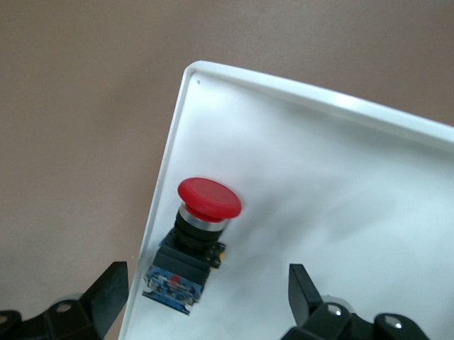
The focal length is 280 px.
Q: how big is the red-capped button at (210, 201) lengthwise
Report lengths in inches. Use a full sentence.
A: Measured end to end, the red-capped button at (210, 201) is approximately 1.5 inches.
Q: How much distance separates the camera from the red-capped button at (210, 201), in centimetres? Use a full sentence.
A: The distance between the lens and the red-capped button at (210, 201) is 15.2 centimetres.
